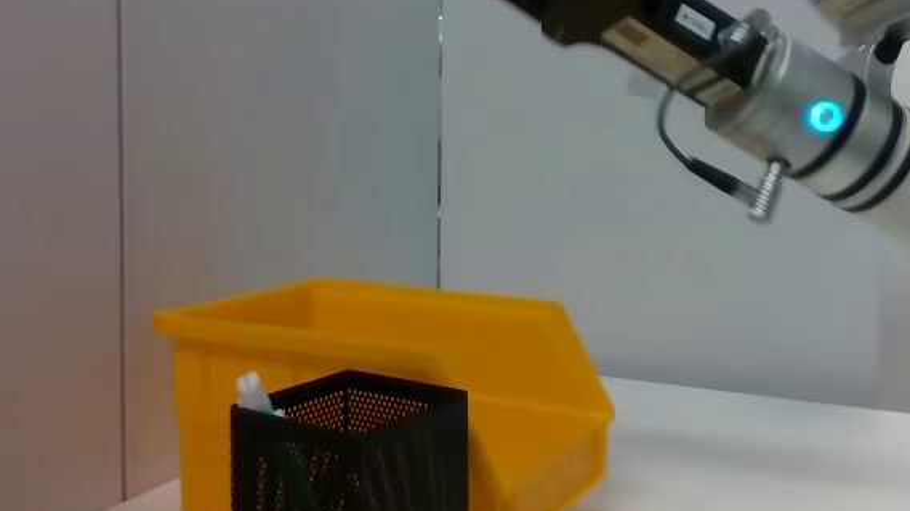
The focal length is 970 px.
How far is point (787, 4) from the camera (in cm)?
81.9
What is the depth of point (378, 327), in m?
0.612
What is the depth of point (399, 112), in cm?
85.8
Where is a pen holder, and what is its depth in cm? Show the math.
Location: (358, 473)
Edge pixels: (231, 464), (467, 464)
Size in the image = 467 − 231 = 236 px
Physical size ≈ 9.6 cm
Depth = focal length × physical size ÷ size in the image = 970 × 9.6 ÷ 236 = 39.5 cm
